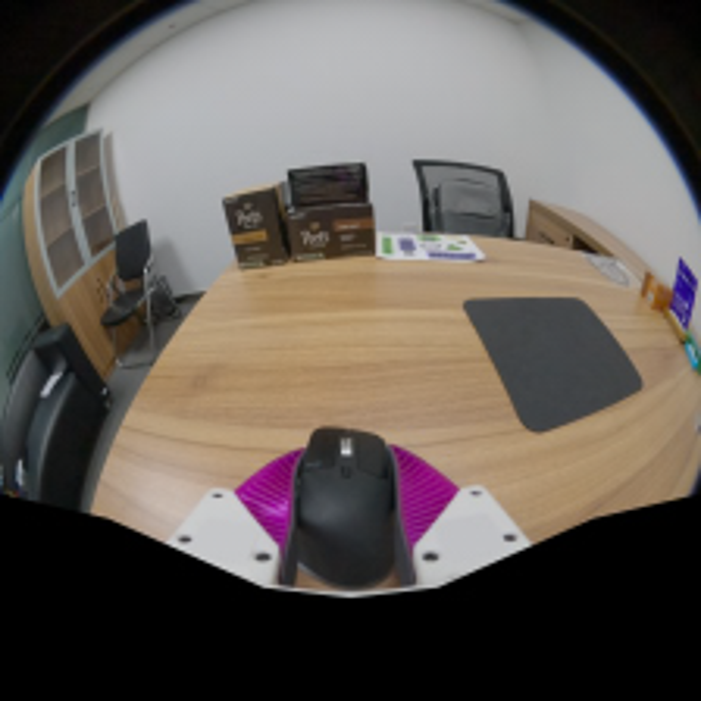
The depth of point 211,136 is 114 centimeters.
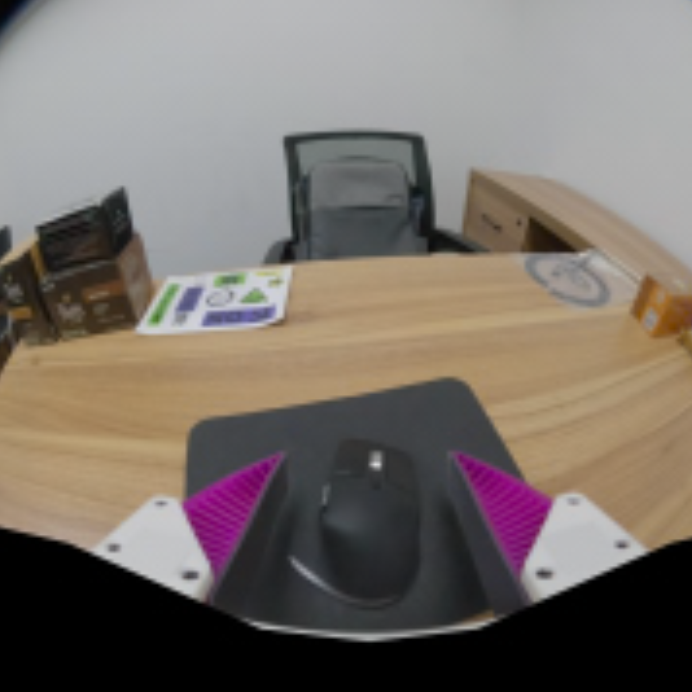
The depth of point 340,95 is 116 centimeters.
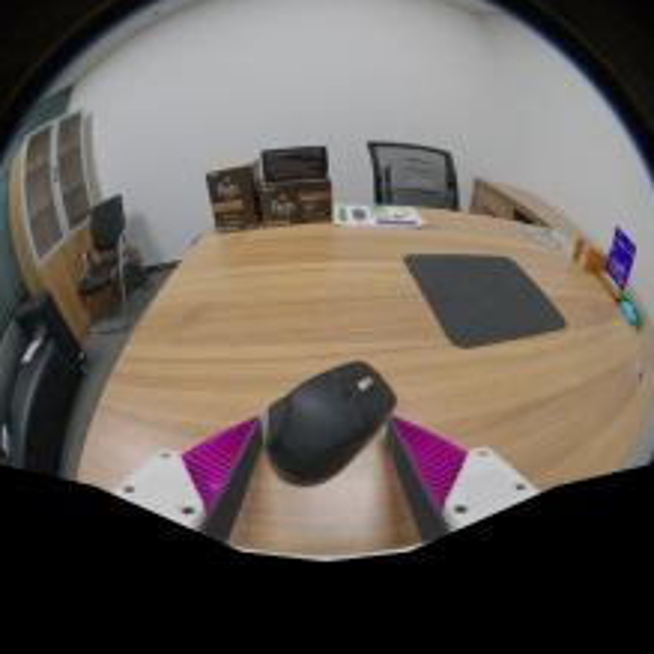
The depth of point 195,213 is 162 centimeters.
